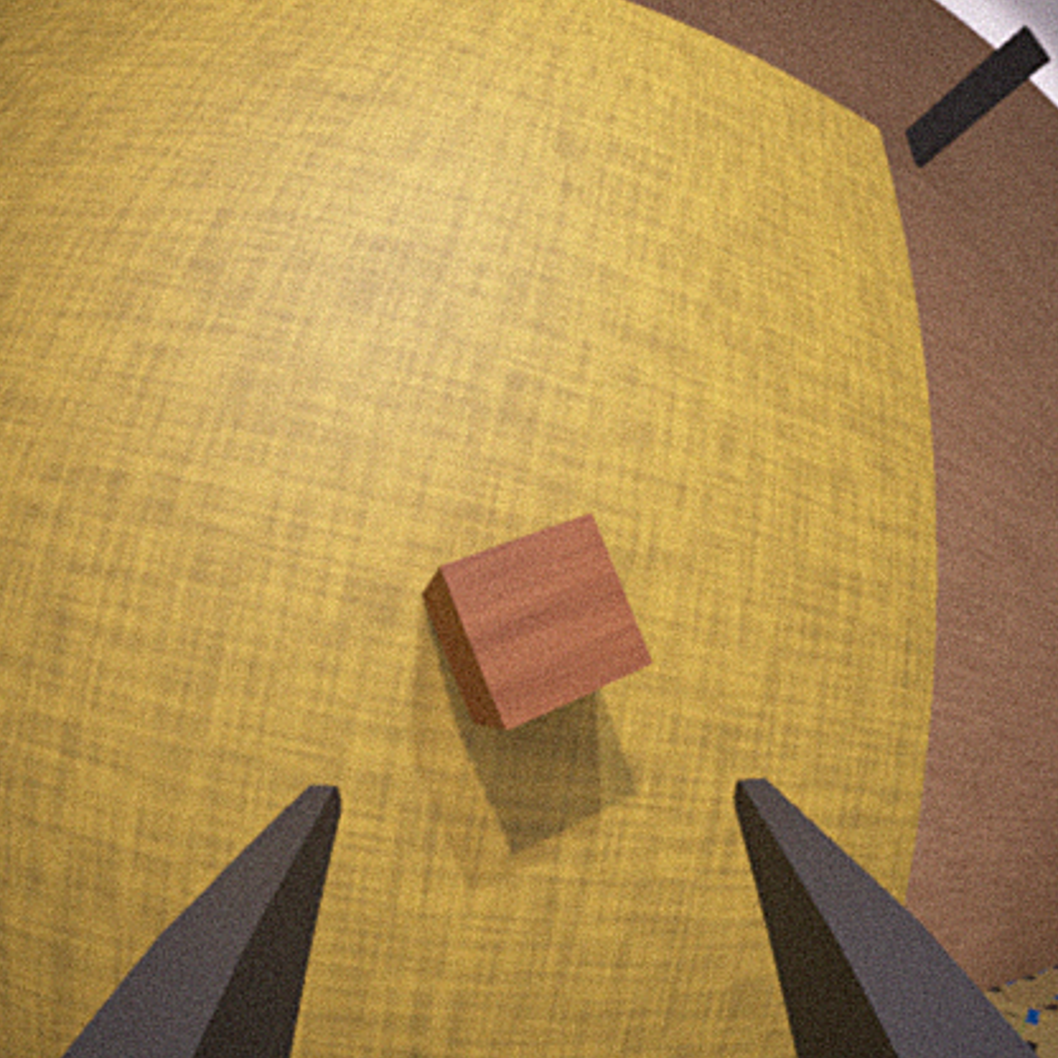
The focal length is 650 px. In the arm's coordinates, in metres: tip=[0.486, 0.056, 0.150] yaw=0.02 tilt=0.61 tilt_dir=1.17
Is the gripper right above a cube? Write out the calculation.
Cube: pixel (535, 624)
Going straight down, the gripper lands at: (444, 750)
Gap right in the image ≈ 0.018 m
Gap up in the image ≈ 0.036 m
Image right, in the arm's axes = (cos(yaw), sin(yaw)) = (cos(0.02), sin(0.02)) = (1.000, 0.020)
Image up, in the arm's axes = (-sin(yaw), cos(yaw)) = (-0.020, 1.000)
Move = gap right * image right + gap up * image up = 0.018 * (1.000, 0.020) + 0.036 * (-0.020, 1.000) = (0.017, 0.036) m
Goal = tip + move = (0.486, 0.056) + (0.017, 0.036) = (0.503, 0.092) m
Distance to move = sqrt(0.017^2 + 0.036^2) = 0.040 m
Lined up (within 0.02 m)? 0.040 >= 0.02, so no
